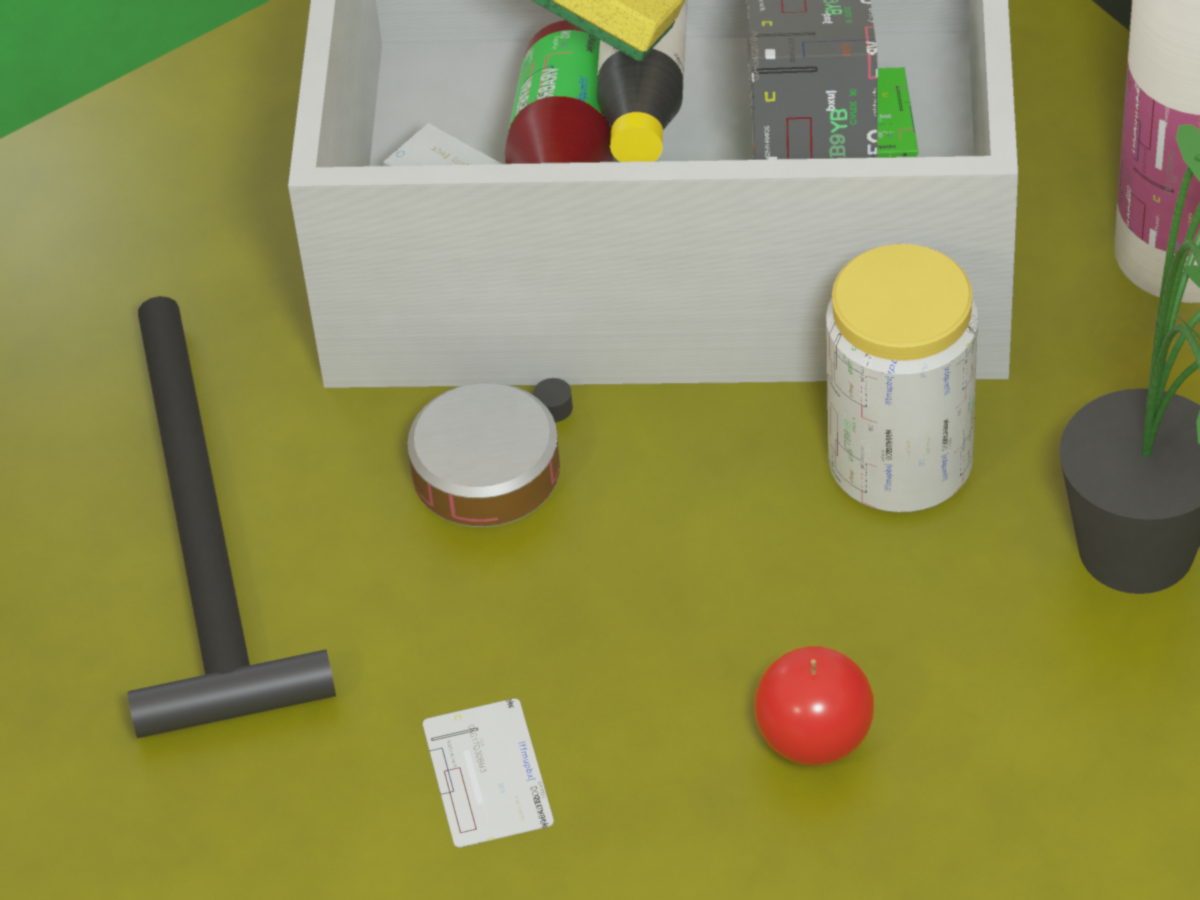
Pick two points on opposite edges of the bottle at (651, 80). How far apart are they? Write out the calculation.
True size ≈ 5.0 cm
Edge pixels: (597, 78), (683, 82)
Size in pixels = sqrt((683 - 597)^2 + (82 - 78)^2) = 86 px
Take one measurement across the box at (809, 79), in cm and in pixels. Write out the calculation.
True size ≈ 7.2 cm
Edge pixels: (749, 80), (876, 78)
Size in pixels = sqrt((876 - 749)^2 + (80 - 78)^2) = 127 px
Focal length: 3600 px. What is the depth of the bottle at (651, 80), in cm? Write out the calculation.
Depth = focal length * true size / size in pixels = 3600 * 5.0 / 86 = 209.3 cm
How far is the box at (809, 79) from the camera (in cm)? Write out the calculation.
Depth = focal length * true size / size in pixels = 3600 * 7.2 / 127 = 204.1 cm
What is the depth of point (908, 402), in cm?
195.0
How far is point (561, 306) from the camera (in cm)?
205.4
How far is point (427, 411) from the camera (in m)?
2.05
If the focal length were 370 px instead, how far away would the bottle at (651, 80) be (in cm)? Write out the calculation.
Depth = focal length * true size / size in pixels = 370 * 5.0 / 86 = 21.5 cm
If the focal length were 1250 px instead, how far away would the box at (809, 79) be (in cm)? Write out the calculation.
Depth = focal length * true size / size in pixels = 1250 * 7.2 / 127 = 70.9 cm
